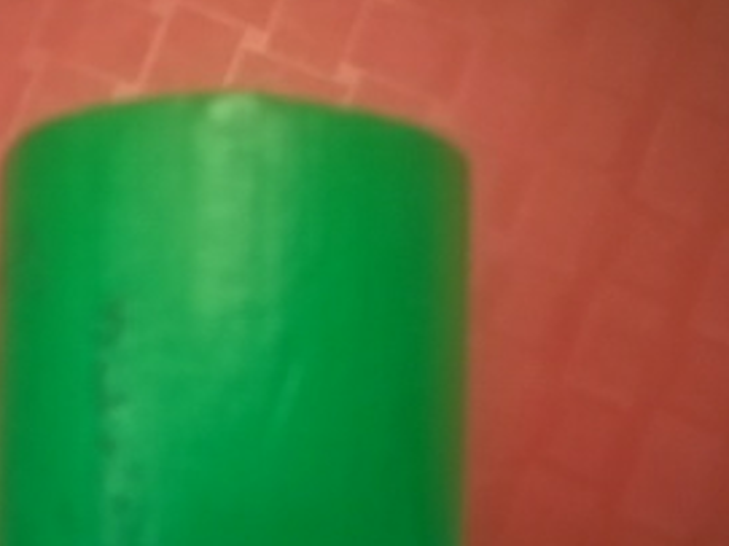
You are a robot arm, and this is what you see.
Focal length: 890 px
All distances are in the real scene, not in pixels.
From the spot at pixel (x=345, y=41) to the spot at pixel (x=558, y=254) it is one inch.
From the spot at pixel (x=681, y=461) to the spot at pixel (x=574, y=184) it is one inch.
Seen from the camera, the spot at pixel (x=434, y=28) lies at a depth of three inches.
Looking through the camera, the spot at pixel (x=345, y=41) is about three inches away.
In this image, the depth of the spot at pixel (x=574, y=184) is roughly three inches.
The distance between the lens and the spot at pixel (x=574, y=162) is three inches.
